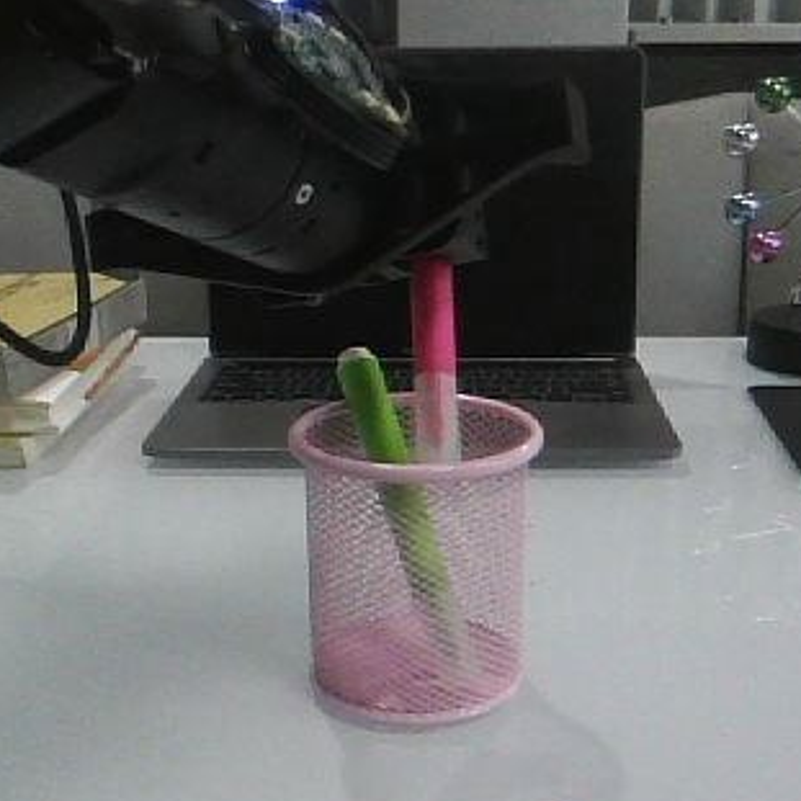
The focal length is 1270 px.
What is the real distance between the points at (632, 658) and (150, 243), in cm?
24.1
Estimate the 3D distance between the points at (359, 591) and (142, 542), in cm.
21.8
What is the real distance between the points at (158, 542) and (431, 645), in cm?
23.0
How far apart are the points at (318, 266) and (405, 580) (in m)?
0.512
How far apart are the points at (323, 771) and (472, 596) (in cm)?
7.9
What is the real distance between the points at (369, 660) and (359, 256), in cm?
51.0
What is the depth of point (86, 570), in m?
0.588
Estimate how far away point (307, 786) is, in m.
0.425
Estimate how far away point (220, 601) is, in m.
0.558
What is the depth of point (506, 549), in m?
0.442
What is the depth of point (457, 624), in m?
0.438
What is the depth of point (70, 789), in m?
0.422
